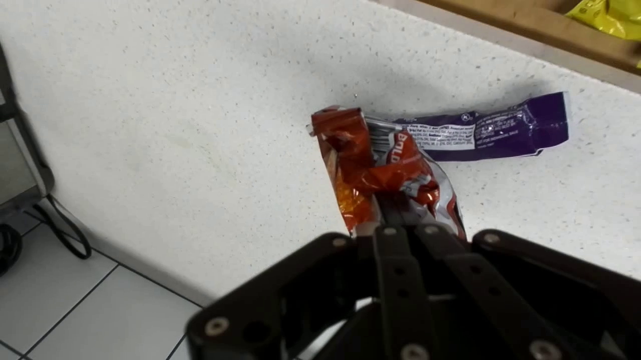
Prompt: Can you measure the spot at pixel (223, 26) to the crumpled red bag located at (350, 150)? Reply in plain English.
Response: 20.7 cm

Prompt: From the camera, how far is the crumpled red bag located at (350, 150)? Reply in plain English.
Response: Its depth is about 17.7 cm.

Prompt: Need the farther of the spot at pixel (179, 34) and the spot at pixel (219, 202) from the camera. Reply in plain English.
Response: The spot at pixel (219, 202) is the farther one.

